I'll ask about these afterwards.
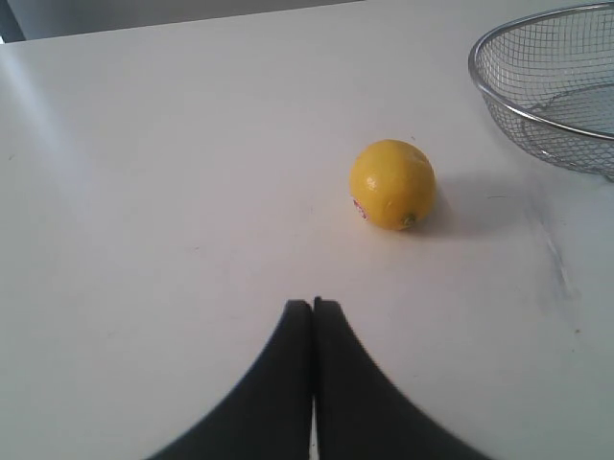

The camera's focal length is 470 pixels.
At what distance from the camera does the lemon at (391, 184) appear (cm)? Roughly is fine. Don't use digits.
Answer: Twenty-nine centimetres
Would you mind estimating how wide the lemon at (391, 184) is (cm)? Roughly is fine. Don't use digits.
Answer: Five centimetres
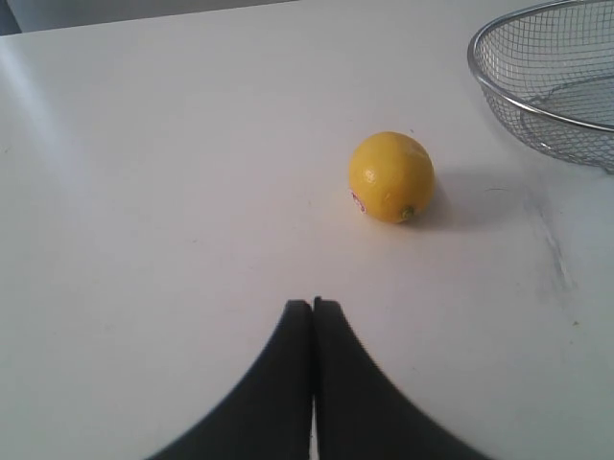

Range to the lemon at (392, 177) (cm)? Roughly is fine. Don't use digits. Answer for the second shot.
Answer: Twenty-nine centimetres
